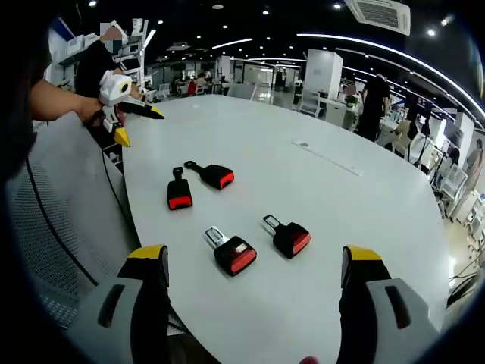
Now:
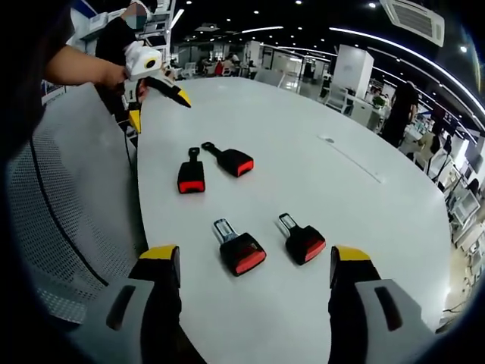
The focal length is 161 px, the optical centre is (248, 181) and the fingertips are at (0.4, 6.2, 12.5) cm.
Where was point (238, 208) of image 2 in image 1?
[225, 216]
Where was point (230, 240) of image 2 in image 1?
[222, 244]
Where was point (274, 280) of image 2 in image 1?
[268, 276]
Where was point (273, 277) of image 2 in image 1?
[266, 274]
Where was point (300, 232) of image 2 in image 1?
[284, 229]
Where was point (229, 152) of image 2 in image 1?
[211, 167]
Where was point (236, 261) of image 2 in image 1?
[230, 262]
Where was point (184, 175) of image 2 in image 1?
[172, 193]
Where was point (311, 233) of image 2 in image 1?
[295, 229]
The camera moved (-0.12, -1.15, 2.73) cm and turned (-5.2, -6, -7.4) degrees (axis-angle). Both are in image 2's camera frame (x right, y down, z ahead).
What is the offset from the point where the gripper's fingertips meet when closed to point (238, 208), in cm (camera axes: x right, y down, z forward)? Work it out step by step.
Match in image 1: (225, 216)
Lens distortion: small
Without the rotation = (225, 216) rotated by (5.2, 6, 7.4) degrees = (239, 199)
Shift in y = 199 - 208 = -9 px, too small to triangulate
Depth ~ 27.5 cm
Right of the camera = (x - centre x) * depth / focal length = (238 - 248) * 27.5 / 161 = -1.7 cm
Down from the camera = (y - centre y) * depth / focal length = (208 - 181) * 27.5 / 161 = 4.6 cm
Offset = (right, down, depth) - fingertips = (-1.7, 4.6, 27.5) - (0.4, 6.2, 12.5) = (-2.1, -1.6, 15.0) cm
If I closed now, would that point be between the fingertips? no
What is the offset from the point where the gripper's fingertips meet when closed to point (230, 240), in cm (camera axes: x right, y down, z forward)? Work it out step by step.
Match in image 1: (222, 244)
Lens distortion: too large to triangulate
Depth ~ 20.9 cm
Right of the camera ~ -2.4 cm
Down from the camera ~ 8.0 cm
Offset = (right, down, depth) - fingertips = (-2.4, 8.0, 20.9) - (0.4, 6.2, 12.5) = (-2.8, 1.8, 8.4) cm
If I closed now, would that point be between the fingertips? no
